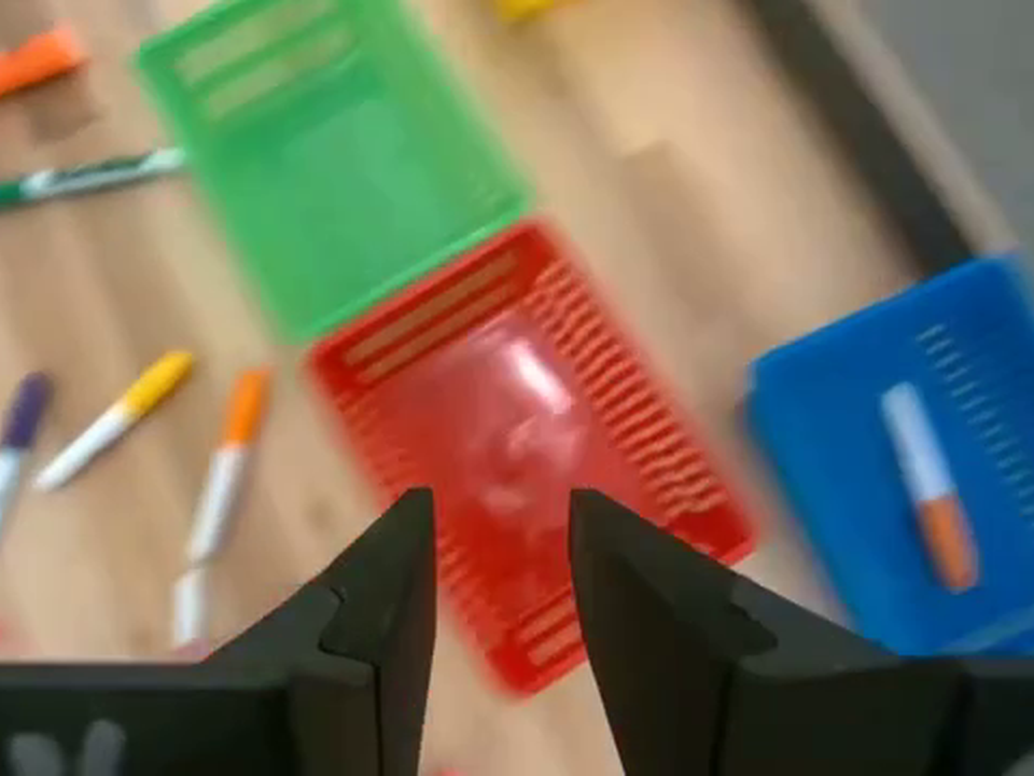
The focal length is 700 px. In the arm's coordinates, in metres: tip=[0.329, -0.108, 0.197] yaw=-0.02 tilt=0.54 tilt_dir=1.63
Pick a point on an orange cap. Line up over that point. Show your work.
Orange cap: pixel (944, 539)
Where the gripper would land: (479, 517)
Gap right in the picture: about 0.198 m
Gap up in the picture: about -0.008 m
Picture right, in the arm's axes = (cos(yaw), sin(yaw)) = (cos(-0.02), sin(-0.02)) = (1.000, -0.020)
Picture up, in the arm's axes = (-sin(yaw), cos(yaw)) = (0.020, 1.000)
Move = gap right * picture right + gap up * picture up = 0.198 * (1.000, -0.020) + (-0.008) * (0.020, 1.000) = (0.198, -0.012) m
Goal = tip + move = (0.329, -0.108) + (0.198, -0.012) = (0.527, -0.120) m
Distance to move = sqrt(0.198^2 + (-0.012)^2) = 0.198 m
Lined up already (within 0.02 m)? 0.198 >= 0.02, so no
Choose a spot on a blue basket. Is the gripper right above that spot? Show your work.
Blue basket: pixel (951, 432)
Where the gripper would land: (479, 517)
Gap right in the picture: about 0.211 m
Gap up in the picture: about 0.039 m
Picture right, in the arm's axes = (cos(yaw), sin(yaw)) = (cos(-0.02), sin(-0.02)) = (1.000, -0.020)
Picture up, in the arm's axes = (-sin(yaw), cos(yaw)) = (0.020, 1.000)
Move = gap right * picture right + gap up * picture up = 0.211 * (1.000, -0.020) + 0.039 * (0.020, 1.000) = (0.212, 0.035) m
Goal = tip + move = (0.329, -0.108) + (0.212, 0.035) = (0.541, -0.073) m
Distance to move = sqrt(0.212^2 + 0.035^2) = 0.215 m
Lined up (within 0.02 m)? 0.215 >= 0.02, so no
